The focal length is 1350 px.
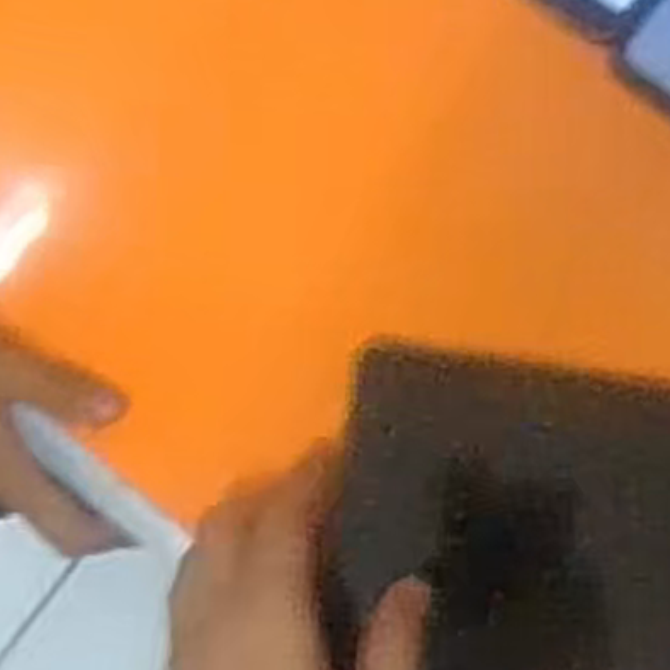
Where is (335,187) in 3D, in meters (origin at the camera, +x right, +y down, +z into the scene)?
(0.000, -0.059, 0.536)

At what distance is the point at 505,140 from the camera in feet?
1.72

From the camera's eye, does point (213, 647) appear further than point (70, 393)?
No

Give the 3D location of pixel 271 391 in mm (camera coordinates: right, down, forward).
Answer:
(-24, 22, 533)

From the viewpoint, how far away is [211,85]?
0.54 m

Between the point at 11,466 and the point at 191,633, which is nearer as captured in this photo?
the point at 191,633

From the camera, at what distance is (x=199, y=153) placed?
0.54 metres

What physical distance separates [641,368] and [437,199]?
10.3 cm

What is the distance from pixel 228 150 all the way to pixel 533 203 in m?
0.12

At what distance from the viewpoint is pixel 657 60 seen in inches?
20.23

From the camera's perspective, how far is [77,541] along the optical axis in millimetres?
547

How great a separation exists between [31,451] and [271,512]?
0.360ft

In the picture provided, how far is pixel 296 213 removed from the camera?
1.763ft

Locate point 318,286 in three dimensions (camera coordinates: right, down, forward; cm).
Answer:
(-0.6, -1.9, 53.5)

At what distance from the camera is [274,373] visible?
21.05 inches

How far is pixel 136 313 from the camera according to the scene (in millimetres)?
539

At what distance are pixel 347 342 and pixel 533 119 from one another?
0.11 meters

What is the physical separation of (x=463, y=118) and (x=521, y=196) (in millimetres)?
39

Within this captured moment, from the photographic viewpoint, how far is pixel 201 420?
21.08 inches

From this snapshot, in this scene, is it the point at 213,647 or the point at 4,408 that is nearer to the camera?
the point at 213,647

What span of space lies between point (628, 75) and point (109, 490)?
0.842ft
